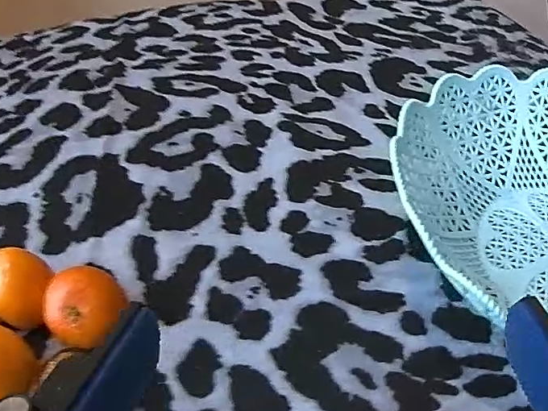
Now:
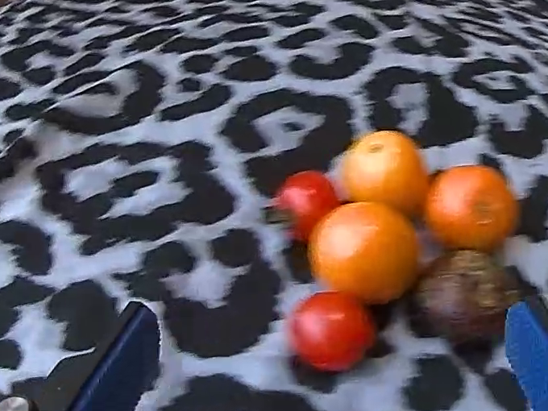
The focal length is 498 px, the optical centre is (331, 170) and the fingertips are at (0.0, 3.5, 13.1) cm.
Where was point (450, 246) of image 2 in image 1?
[62, 346]
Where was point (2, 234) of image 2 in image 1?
out of view
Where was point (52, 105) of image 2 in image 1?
out of view
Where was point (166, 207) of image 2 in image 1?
out of view
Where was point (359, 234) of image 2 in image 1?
out of view
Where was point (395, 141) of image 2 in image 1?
[7, 257]
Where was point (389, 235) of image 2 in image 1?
out of view
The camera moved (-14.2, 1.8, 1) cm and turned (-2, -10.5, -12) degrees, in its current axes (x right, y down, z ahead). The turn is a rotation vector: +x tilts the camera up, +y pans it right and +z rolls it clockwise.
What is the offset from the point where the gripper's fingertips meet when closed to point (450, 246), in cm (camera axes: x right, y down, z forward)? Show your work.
Match in image 1: (62, 346)
Lens distortion: too large to triangulate
Estimated depth ≈ 19.7 cm
Right of the camera = (x - centre x) * depth / focal length = (450 - 331) * 19.7 / 498 = 4.7 cm
Down from the camera = (y - centre y) * depth / focal length = (246 - 170) * 19.7 / 498 = 3.0 cm
From the fingertips = (right, down, depth) - fingertips = (4.7, 3.0, 19.7) - (0.0, 3.5, 13.1) = (4.7, -0.5, 6.6) cm
Would closing now pinch that exact spot? no
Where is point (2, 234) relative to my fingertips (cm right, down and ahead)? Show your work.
Match in image 1: out of view, so can't triangulate
Estimated depth ≈ 18.7 cm
Right of the camera ≈ -14.8 cm
Down from the camera ≈ 2.9 cm
From the fingertips = (right, down, depth) - fingertips = (-14.8, 2.9, 18.7) - (0.0, 3.5, 13.1) = (-14.8, -0.6, 5.6) cm
Would closing now pinch that exact spot? no
